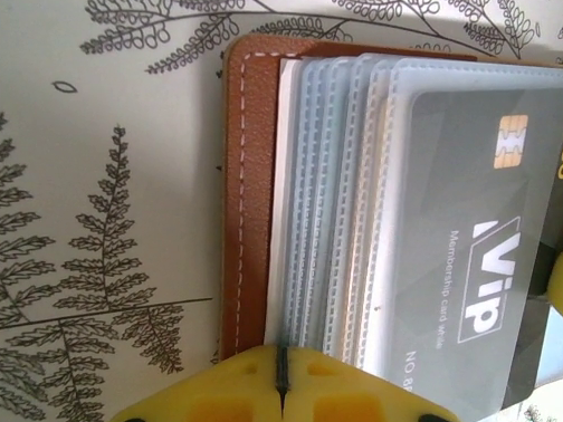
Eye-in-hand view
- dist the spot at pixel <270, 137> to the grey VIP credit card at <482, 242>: 2.2 inches.
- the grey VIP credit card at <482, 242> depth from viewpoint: 3.9 inches.
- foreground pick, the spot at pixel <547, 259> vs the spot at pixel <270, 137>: The spot at pixel <270, 137>.
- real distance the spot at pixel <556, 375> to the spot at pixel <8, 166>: 6.3 inches.
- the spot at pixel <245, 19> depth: 3.0 inches.
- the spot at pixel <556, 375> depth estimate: 5.5 inches.
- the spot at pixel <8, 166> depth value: 2.6 inches.
